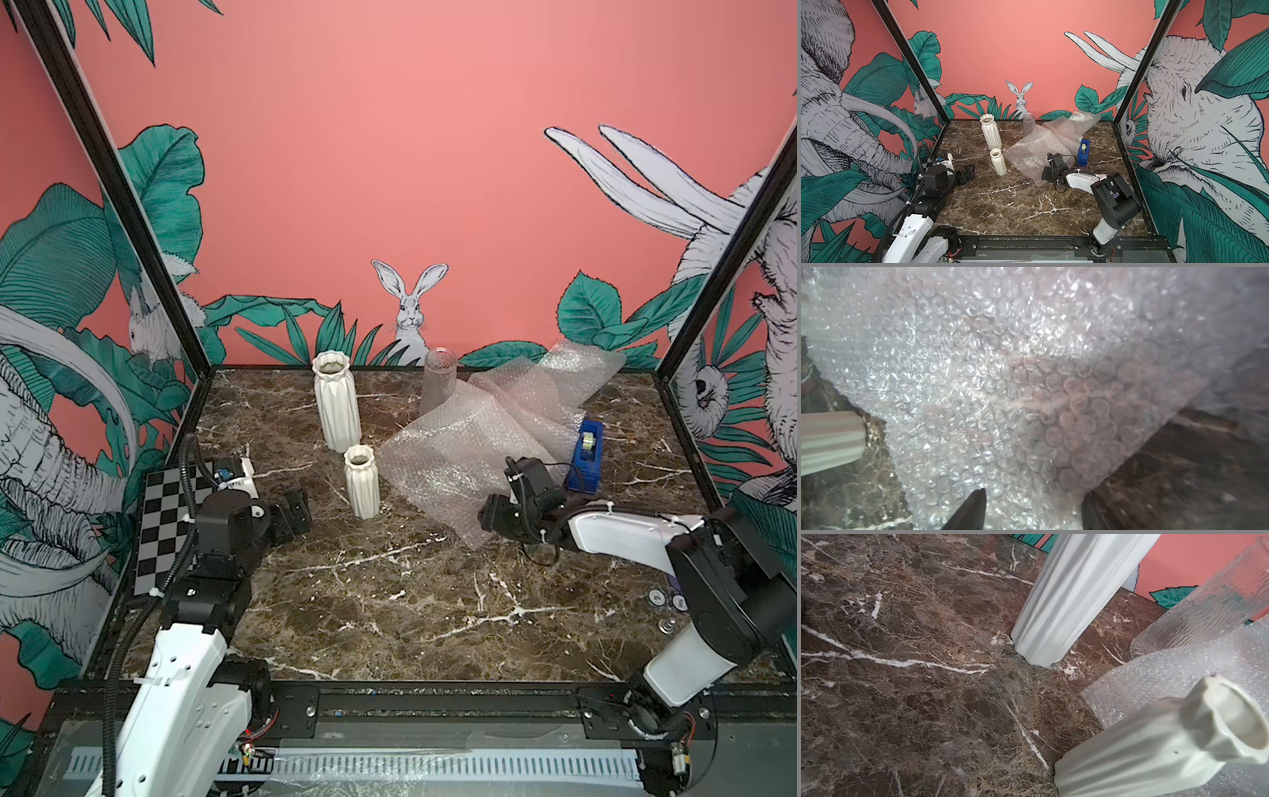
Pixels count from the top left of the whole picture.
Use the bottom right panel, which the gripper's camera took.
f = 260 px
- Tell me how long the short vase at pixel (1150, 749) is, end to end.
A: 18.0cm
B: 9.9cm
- A
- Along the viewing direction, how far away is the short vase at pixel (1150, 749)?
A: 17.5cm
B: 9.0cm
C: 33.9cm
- A
